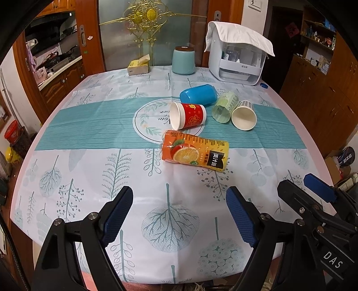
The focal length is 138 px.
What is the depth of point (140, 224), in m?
0.208
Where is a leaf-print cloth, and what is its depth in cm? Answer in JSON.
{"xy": [111, 170], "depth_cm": 26.9}
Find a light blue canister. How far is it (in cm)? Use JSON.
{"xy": [183, 60], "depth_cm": 51.7}
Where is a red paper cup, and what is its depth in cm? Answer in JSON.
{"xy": [187, 116], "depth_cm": 30.7}
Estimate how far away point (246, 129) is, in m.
0.354
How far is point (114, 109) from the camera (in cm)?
39.6
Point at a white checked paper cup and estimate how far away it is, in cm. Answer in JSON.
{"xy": [243, 115], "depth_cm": 33.9}
